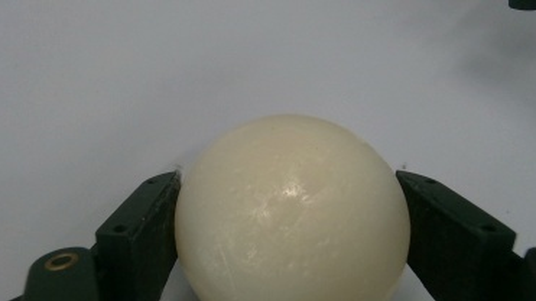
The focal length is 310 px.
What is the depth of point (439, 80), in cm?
15.2
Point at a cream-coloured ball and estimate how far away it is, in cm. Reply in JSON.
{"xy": [294, 217], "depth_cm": 7.0}
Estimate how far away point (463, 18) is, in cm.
17.6
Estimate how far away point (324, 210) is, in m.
0.071
